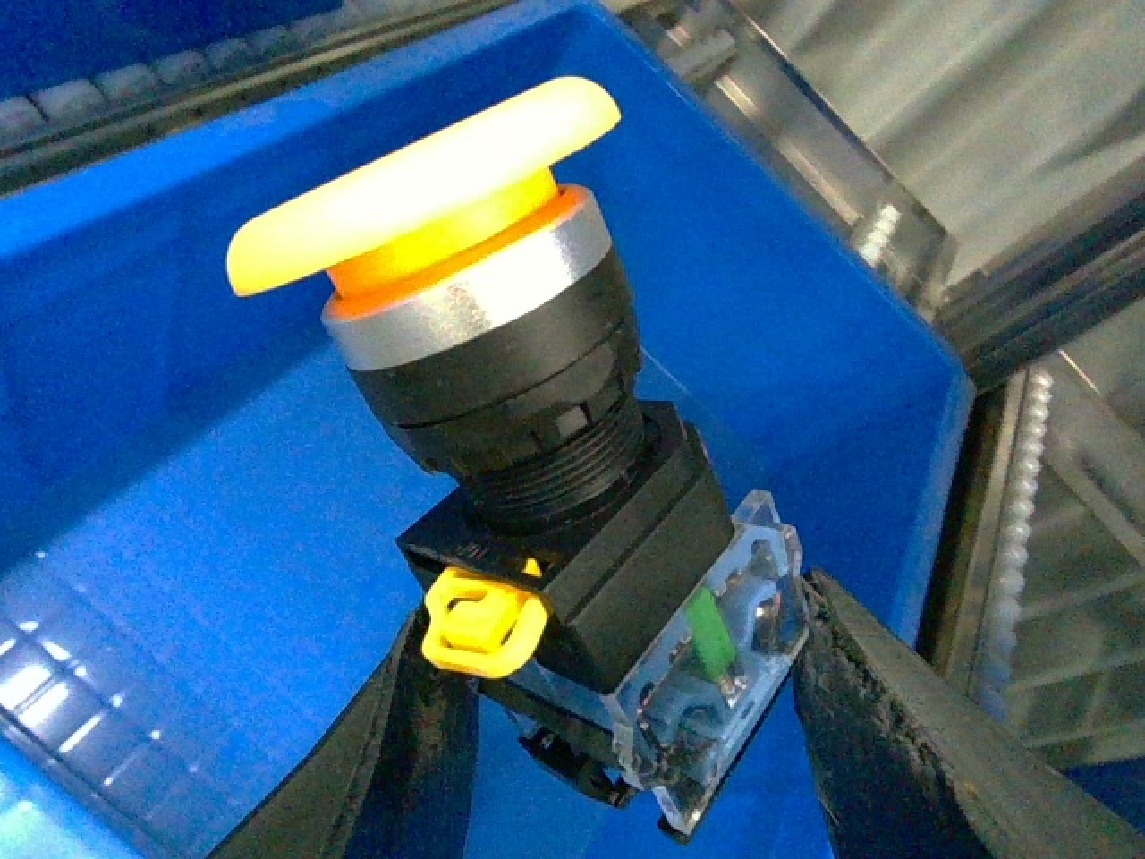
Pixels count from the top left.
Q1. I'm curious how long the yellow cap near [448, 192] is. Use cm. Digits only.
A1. 4.3

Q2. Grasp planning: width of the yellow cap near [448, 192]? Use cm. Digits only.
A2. 1.1

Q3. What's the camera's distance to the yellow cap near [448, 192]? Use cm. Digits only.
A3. 6.5

